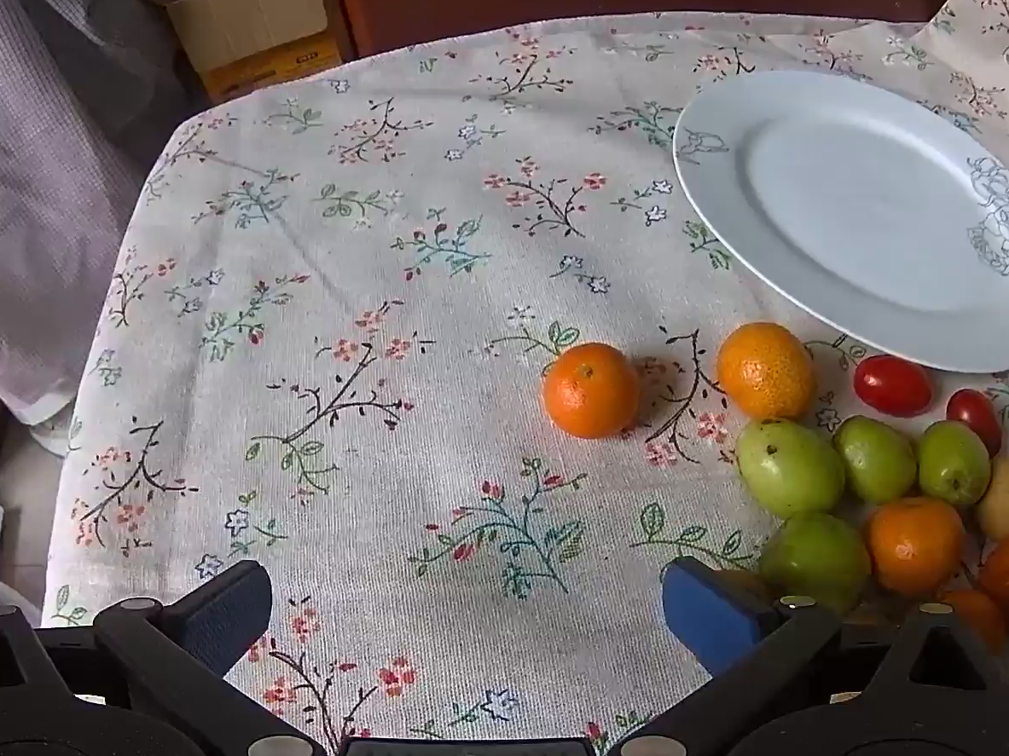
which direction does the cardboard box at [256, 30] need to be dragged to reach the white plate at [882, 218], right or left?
right
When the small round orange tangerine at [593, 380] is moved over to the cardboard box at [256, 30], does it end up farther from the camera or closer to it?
farther
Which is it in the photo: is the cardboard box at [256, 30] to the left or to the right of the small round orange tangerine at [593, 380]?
left
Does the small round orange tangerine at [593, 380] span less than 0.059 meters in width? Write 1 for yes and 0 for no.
1
